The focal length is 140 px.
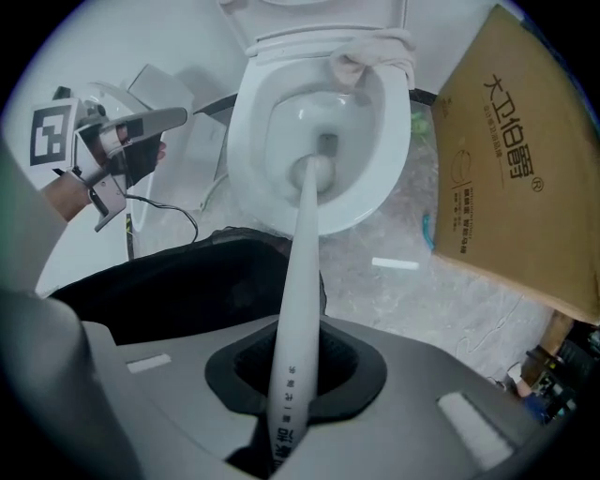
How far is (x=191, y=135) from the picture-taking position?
52.5cm

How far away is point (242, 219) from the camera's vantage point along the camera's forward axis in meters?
0.747

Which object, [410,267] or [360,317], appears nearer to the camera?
[410,267]

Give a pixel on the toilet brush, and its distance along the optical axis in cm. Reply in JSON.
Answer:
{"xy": [298, 273], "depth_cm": 9.8}

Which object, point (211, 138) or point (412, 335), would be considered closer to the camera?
point (412, 335)

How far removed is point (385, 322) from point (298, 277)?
77.7 centimetres

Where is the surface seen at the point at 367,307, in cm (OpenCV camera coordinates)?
(33.4, 32.0, 62.6)

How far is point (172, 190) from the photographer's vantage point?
0.528m

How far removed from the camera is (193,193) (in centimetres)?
67.0

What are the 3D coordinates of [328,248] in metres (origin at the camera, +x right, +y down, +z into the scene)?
(0.136, 0.027, 0.646)

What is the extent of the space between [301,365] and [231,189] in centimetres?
87.3

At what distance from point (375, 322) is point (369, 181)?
0.715 metres

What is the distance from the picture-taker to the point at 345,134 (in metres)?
0.380

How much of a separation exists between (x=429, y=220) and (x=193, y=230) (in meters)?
1.374

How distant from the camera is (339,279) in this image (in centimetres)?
64.8

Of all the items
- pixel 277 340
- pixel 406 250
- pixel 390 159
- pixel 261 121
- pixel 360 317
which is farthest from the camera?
pixel 360 317

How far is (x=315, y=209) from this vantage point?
14.8 centimetres

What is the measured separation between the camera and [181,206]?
0.654m
